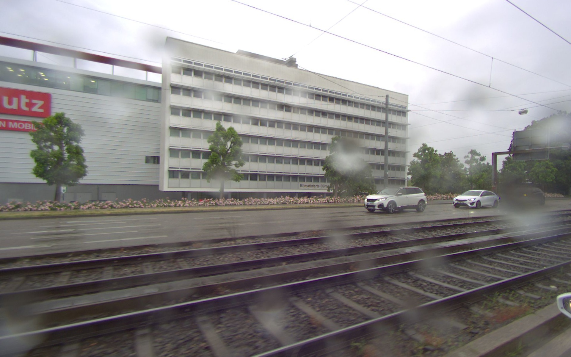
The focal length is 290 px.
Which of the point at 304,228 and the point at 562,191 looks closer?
the point at 304,228

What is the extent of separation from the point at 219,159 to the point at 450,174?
168 feet

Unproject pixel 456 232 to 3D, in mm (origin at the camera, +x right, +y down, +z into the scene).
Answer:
(5428, 1596, 9422)

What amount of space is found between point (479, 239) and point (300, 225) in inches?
223

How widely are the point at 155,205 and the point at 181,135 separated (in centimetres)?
3348

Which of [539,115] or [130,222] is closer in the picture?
[130,222]

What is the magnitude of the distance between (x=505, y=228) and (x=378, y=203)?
25.3 ft

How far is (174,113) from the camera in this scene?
49273 millimetres

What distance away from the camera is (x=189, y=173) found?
166 feet

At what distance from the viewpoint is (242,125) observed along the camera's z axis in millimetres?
55158

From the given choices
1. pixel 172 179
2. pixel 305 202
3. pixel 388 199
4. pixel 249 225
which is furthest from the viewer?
pixel 172 179

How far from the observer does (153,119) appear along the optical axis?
63.1 m

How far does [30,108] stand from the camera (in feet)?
173

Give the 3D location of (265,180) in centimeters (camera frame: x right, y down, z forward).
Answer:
(-437, -12, 5734)

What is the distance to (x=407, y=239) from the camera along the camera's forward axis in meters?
8.23

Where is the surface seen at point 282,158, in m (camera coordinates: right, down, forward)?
(-1.05, -4.39, 59.22)

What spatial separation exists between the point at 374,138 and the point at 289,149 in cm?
2406

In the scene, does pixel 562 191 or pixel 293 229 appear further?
pixel 562 191

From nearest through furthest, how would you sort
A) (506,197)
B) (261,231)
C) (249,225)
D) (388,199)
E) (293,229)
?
(261,231)
(293,229)
(249,225)
(388,199)
(506,197)

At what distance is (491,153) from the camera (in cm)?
3802

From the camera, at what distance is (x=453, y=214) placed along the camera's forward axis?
14242mm

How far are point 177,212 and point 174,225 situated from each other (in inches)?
194

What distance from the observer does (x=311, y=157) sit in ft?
205
